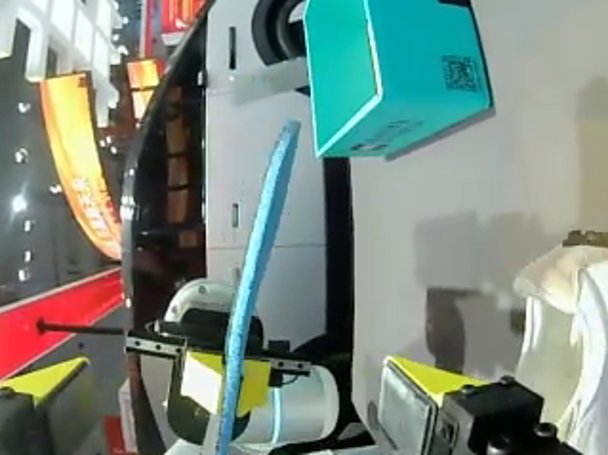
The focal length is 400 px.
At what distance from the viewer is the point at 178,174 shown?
105.28 inches

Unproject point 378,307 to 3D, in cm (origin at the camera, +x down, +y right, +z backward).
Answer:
(17.3, 16.5, -86.3)

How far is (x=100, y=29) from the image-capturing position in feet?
19.645

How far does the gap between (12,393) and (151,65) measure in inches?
277.73

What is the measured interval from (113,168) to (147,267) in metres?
4.053

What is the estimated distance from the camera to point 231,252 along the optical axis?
2.661m

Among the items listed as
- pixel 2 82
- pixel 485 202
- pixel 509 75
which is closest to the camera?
pixel 509 75

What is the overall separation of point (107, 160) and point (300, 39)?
4489 mm

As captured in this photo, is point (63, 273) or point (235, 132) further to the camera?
point (63, 273)

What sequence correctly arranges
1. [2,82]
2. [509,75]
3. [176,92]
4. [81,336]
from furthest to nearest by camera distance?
[81,336] > [2,82] > [176,92] > [509,75]

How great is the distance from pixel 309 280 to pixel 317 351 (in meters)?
0.515

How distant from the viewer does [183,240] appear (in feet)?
8.957

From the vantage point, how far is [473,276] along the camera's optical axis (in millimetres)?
482

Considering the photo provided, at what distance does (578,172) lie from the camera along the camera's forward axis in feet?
0.952

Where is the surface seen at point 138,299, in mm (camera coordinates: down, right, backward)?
(518, -1156, -2650)

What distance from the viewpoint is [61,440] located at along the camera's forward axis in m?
0.073

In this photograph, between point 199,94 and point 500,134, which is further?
point 199,94

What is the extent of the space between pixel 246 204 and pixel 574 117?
8.122ft

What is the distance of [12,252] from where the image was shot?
5.123 m

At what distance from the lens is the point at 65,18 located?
224.38 inches

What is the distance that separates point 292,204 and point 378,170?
193.8 centimetres

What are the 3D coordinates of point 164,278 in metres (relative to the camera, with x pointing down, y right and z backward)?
(0.366, -0.971, -2.712)

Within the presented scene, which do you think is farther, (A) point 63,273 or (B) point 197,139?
(A) point 63,273
